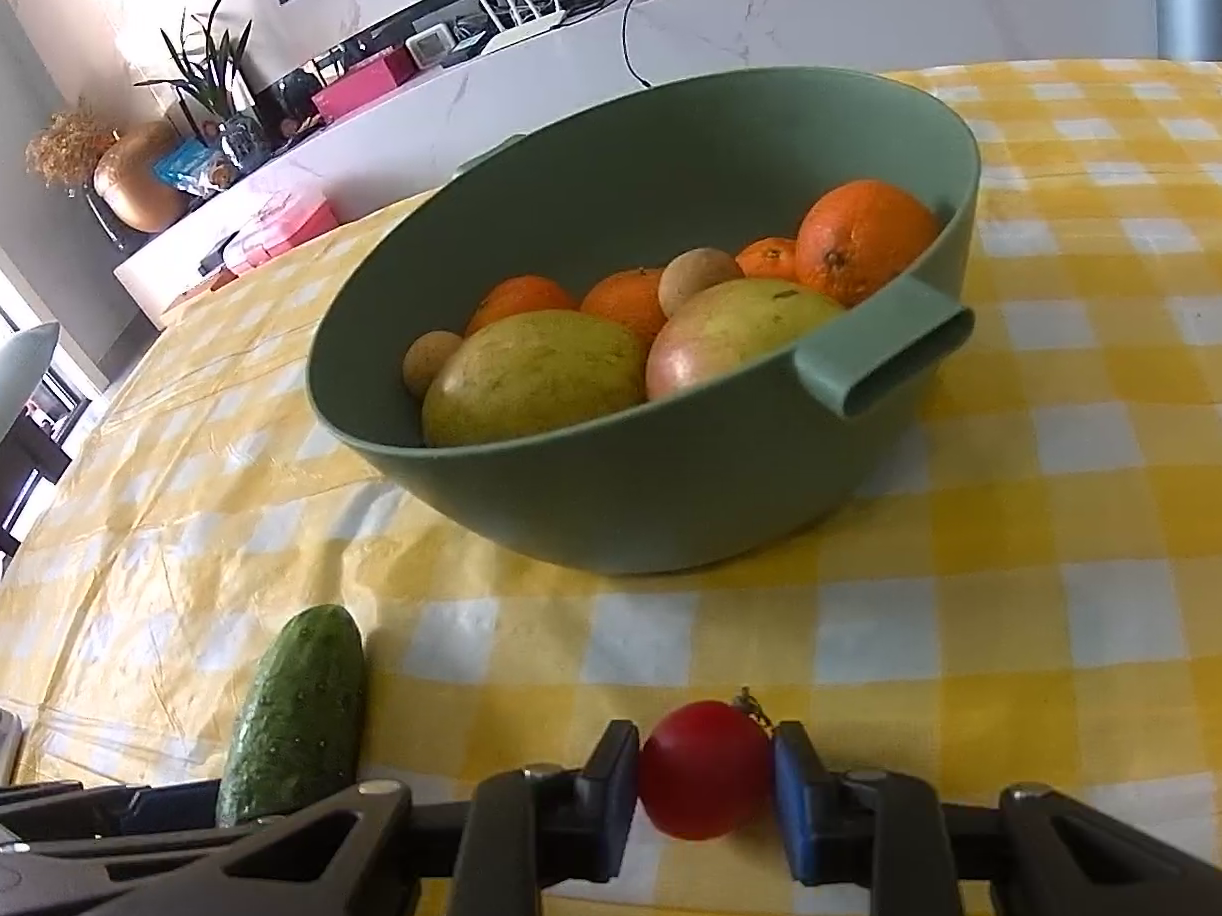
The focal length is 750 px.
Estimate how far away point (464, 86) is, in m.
1.41
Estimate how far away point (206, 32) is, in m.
1.33
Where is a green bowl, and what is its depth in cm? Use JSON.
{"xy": [639, 489], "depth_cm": 15.0}
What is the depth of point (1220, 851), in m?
0.12
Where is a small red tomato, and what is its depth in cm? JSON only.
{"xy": [704, 769], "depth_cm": 12.6}
